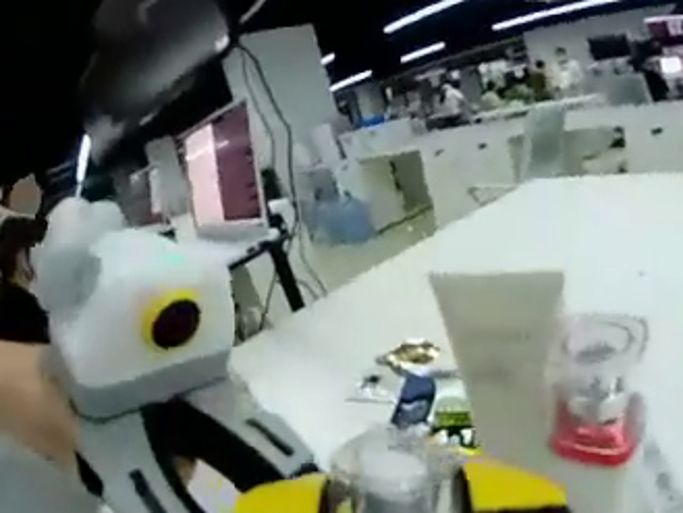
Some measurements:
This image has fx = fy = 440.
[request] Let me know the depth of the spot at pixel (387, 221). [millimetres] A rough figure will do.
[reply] 4013 mm
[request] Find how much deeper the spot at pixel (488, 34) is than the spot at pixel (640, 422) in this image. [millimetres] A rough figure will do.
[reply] 4943 mm
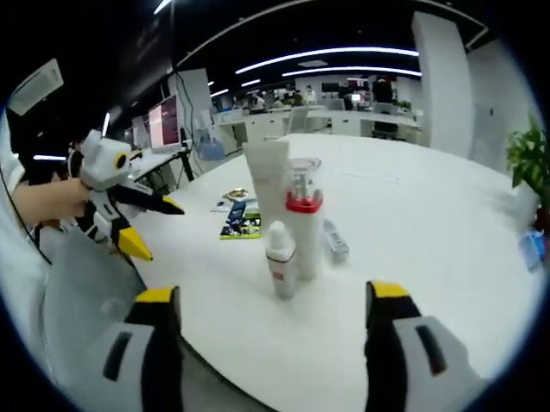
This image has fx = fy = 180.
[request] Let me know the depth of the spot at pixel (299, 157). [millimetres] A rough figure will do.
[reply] 720 mm
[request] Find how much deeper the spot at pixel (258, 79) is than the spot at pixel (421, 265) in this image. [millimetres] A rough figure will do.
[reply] 4493 mm
